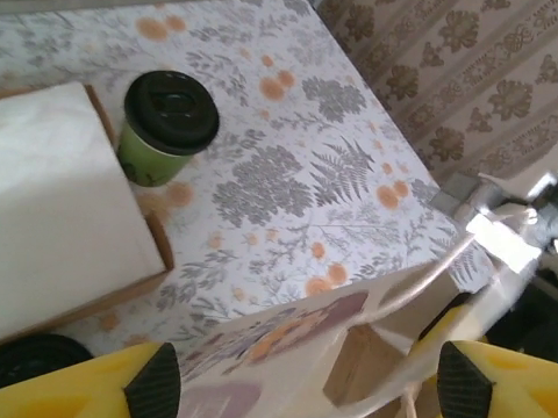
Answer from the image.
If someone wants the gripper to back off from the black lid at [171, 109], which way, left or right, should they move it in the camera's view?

right

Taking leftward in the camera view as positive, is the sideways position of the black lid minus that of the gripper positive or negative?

positive

